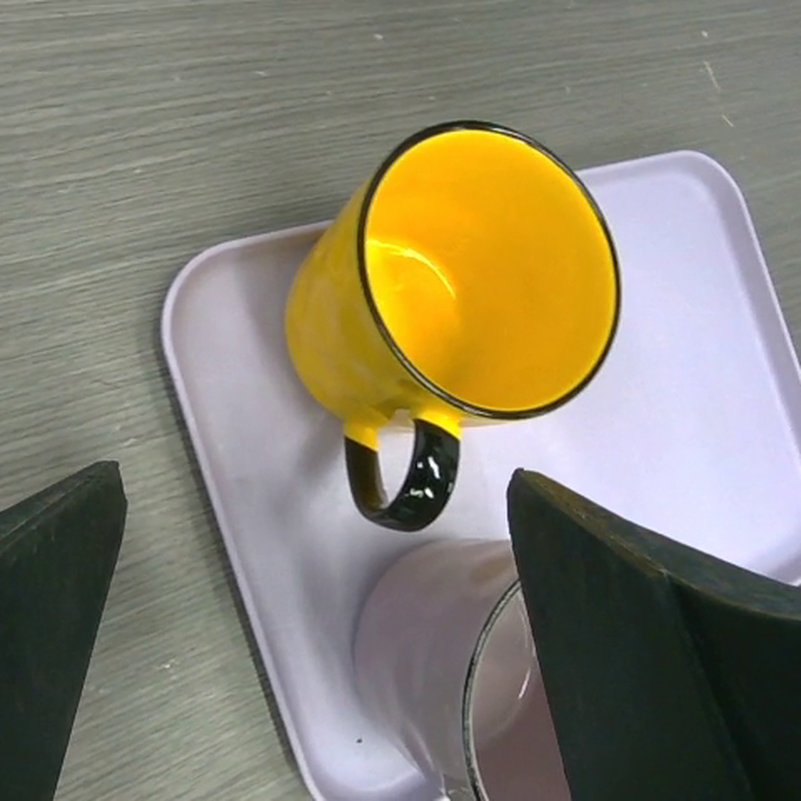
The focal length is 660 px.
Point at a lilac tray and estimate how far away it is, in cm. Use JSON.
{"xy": [693, 434], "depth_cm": 31.8}
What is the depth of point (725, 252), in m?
0.340
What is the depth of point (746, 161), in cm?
35.9
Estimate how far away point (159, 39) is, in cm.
25.2
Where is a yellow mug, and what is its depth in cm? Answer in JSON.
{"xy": [454, 301], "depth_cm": 26.6}
